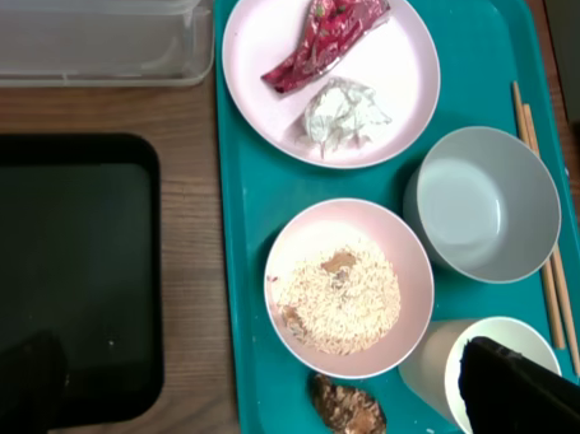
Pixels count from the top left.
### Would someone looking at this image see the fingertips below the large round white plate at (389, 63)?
yes

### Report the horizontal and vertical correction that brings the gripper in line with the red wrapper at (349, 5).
69 mm to the right, 71 mm up

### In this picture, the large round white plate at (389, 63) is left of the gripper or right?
right

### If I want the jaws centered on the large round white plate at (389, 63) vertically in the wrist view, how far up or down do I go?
26 mm up

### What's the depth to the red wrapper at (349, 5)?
339 mm

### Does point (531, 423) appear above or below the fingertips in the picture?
below

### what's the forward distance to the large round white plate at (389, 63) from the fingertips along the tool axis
314 mm

